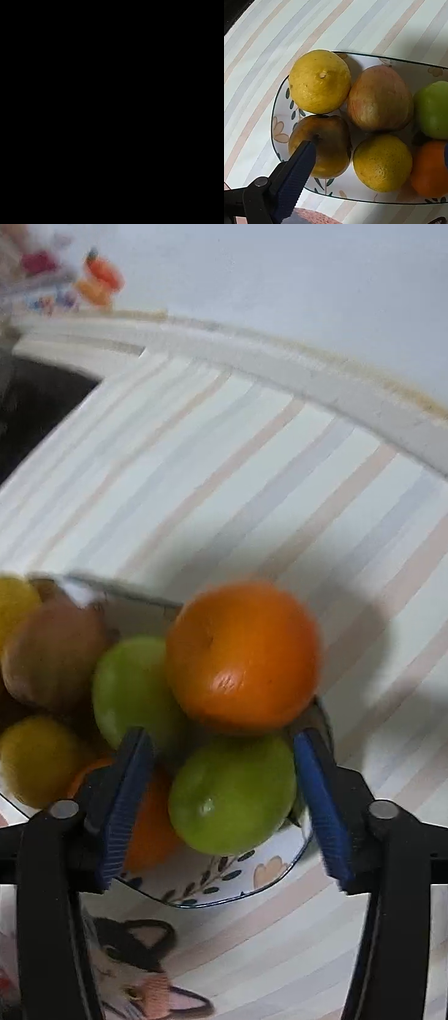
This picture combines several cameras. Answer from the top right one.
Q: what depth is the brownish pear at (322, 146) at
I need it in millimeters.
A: approximately 155 mm
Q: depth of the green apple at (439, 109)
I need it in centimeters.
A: approximately 16.0 cm
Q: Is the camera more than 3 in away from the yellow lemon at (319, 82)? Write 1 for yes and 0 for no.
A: 1
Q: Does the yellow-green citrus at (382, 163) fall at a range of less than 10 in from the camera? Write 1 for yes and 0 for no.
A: 1
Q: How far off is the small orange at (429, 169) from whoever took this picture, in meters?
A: approximately 0.157 m
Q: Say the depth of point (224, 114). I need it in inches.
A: approximately 9.8 in
